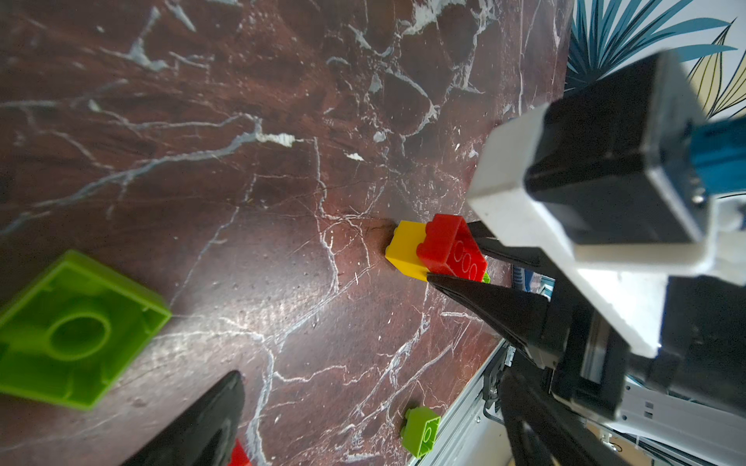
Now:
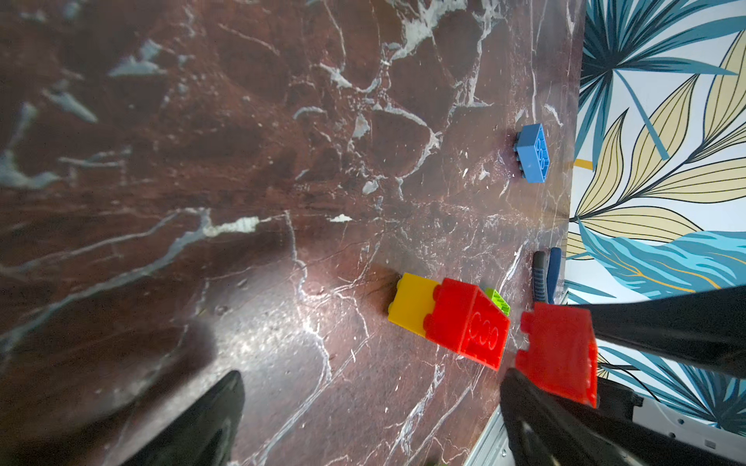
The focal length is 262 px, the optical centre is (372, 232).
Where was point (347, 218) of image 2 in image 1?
[360, 158]
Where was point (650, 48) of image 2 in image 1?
[625, 66]
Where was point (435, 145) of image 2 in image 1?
[433, 115]
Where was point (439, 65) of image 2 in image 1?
[441, 48]
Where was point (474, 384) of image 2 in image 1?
[455, 345]
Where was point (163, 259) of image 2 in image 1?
[227, 148]
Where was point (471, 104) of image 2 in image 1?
[465, 88]
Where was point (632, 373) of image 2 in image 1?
hidden
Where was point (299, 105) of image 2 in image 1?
[331, 54]
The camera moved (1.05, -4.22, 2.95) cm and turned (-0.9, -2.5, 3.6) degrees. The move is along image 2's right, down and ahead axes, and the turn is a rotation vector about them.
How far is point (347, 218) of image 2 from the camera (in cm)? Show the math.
Match in image 1: (360, 158)
Lens distortion: small
With the camera's turn undone = (360, 158) rotated by (0.9, 2.5, -3.6) degrees = (367, 154)
Disparity in y = 154 - 218 = -64 px
Pixels from centre = 154 - 232 = -78 px
Depth = (focal length * move down - pixels from centre * move ahead) / disparity = (262 * (-4.22) - (-78) * 2.95) / (-64) = (-1105.64 - (-230.1)) / (-64) = -875.54 / (-64) = 13.7 cm
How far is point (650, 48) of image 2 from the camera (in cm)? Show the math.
Match in image 1: (625, 66)
Lens distortion: small, but non-square pixels can throw off triangulation
Estimated depth: about 49.4 cm
